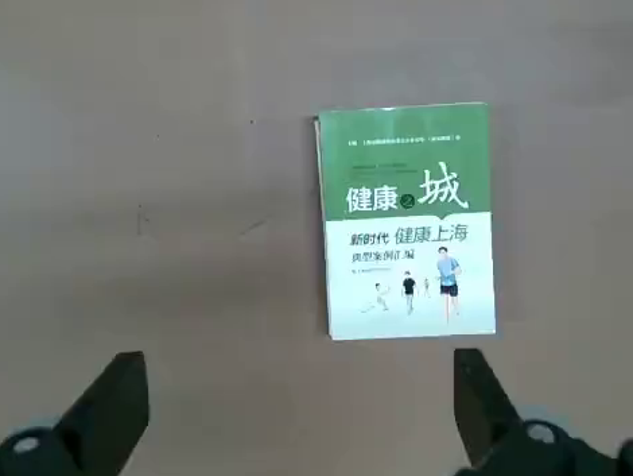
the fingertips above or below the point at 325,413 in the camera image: above
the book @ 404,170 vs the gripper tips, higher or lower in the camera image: higher
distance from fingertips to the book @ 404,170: 39.4cm
